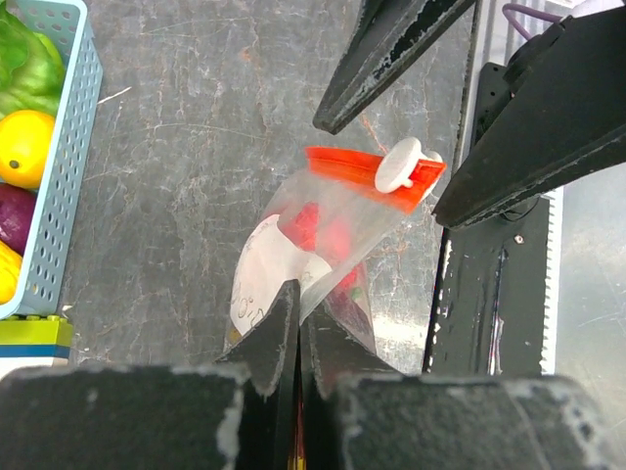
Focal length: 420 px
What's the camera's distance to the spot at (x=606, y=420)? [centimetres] 41.2 cm.
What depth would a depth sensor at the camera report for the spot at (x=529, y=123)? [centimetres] 11.9 cm.
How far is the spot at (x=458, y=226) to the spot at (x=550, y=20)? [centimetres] 58.3 cm.
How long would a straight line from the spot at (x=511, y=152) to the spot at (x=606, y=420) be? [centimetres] 42.6 cm.
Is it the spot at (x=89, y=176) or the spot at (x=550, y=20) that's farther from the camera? The spot at (x=550, y=20).
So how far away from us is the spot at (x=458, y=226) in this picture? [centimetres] 12.5 cm.
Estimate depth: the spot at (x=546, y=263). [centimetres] 45.9 cm.
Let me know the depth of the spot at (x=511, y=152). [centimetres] 11.9 cm.
